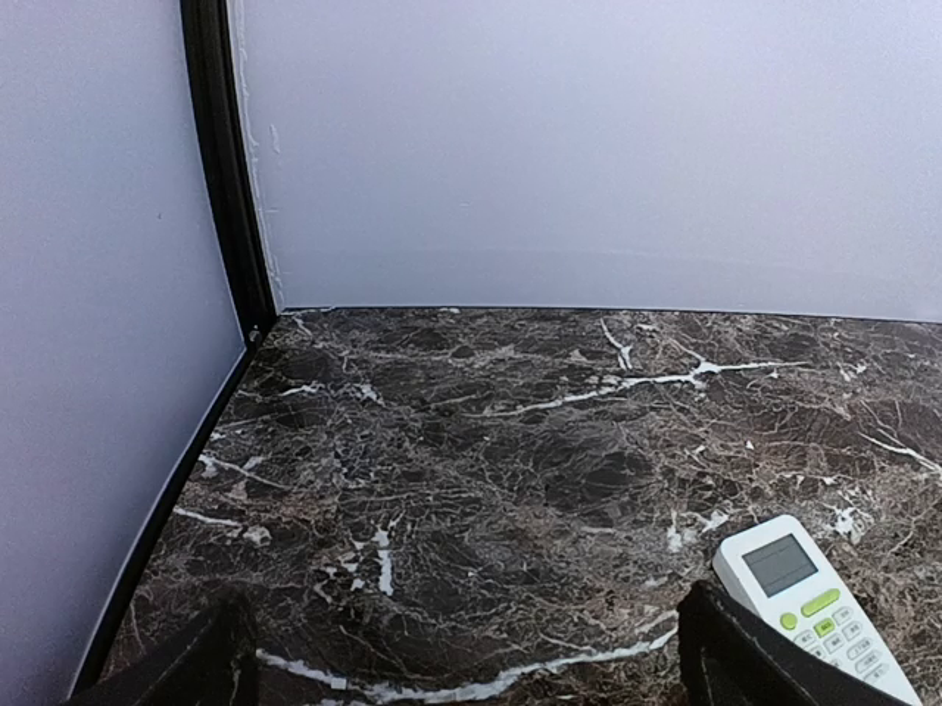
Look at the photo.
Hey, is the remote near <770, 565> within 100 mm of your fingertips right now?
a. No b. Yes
a
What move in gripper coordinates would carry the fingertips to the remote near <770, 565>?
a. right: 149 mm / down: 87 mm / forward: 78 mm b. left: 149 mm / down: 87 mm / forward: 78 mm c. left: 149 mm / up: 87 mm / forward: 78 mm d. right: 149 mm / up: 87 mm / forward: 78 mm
a
